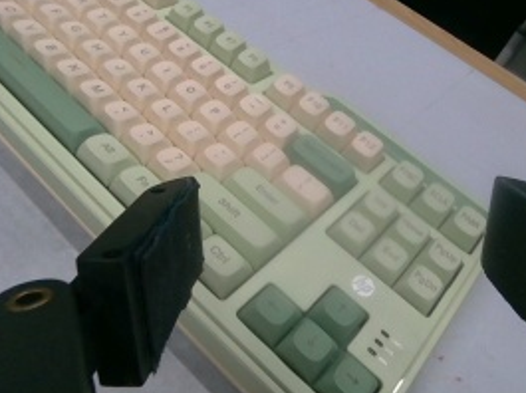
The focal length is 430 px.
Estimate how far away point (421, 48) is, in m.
0.421
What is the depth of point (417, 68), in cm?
39.2
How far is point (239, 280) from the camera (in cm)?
17.0
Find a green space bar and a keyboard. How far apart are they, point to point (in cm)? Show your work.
Green space bar: pixel (30, 84), depth ≈ 19.9 cm
Keyboard: pixel (126, 94), depth ≈ 21.5 cm
Difference in the image plane ≈ 3.8 cm
Depth difference = 21.5 - 19.9 = 1.6 cm
Total distance = sqrt(difference in the image plane^2 + depth difference^2) = sqrt(3.8^2 + 1.6^2) = 4.1 cm
